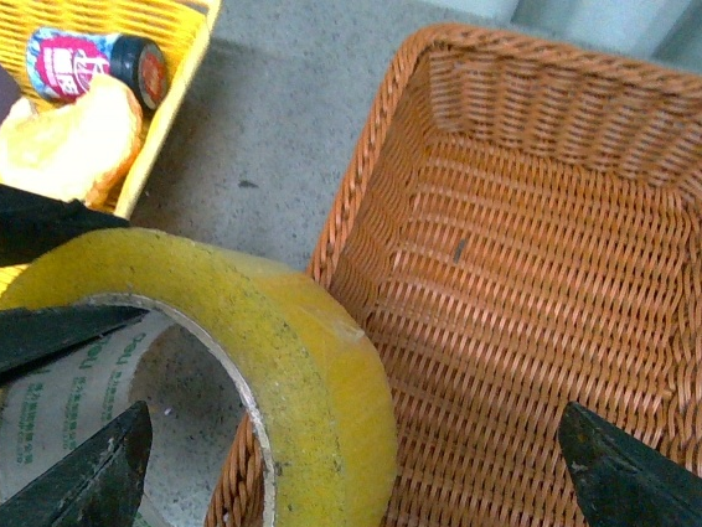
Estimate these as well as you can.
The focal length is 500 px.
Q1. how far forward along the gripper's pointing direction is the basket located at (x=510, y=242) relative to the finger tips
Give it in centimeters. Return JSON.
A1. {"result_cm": 20.7}

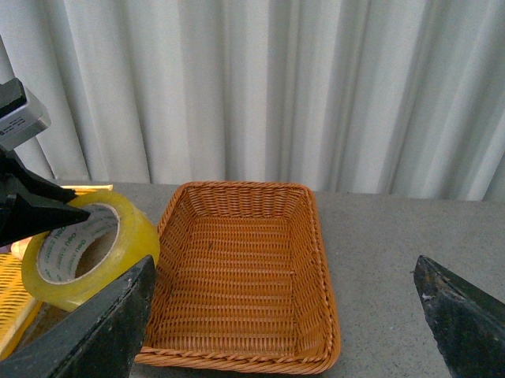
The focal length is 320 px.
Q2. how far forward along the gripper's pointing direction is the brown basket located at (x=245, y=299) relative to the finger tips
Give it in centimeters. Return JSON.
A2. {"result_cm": 21.6}

